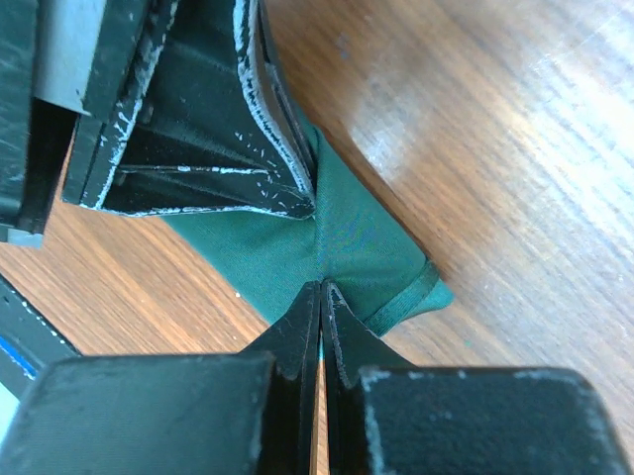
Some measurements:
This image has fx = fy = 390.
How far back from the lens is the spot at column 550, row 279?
Roughly 15.2 cm from the viewpoint.
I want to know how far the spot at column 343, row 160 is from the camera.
The spot at column 343, row 160 sits about 16.1 cm away.
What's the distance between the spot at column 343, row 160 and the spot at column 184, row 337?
Around 15.3 cm, point to point.
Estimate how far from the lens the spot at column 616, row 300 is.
14.6 cm from the camera.
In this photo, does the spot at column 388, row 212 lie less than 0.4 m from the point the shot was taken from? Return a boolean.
true
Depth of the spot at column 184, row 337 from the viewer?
Approximately 23.9 cm.
